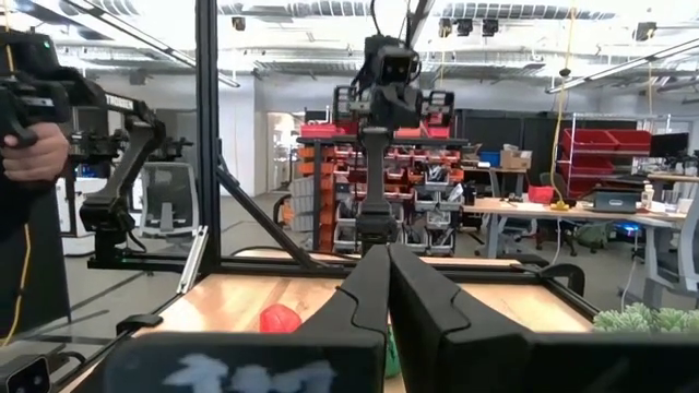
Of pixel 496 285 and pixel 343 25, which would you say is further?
pixel 343 25

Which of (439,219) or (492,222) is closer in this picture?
(439,219)

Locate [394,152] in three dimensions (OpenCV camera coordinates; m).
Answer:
(0.280, -0.288, 2.265)

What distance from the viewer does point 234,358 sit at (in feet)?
0.113

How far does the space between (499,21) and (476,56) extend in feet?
1.924

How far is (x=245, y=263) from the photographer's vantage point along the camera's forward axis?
0.782 metres

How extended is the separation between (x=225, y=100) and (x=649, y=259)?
4647mm

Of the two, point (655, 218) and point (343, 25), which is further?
point (343, 25)

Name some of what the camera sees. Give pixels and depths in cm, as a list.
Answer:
- office chair (169, 202): 300.0 cm

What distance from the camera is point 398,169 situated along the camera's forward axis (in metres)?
2.282

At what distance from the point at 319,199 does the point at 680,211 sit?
2.361m

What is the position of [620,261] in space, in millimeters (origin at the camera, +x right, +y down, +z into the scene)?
(2631, 625, 3418)

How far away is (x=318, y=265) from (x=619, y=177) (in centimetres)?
389.8

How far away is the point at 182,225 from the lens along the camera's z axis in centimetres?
291.6

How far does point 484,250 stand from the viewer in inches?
118.99

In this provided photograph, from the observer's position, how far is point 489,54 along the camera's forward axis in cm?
441.9

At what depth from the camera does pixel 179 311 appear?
575 millimetres

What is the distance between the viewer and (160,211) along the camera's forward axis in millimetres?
2988
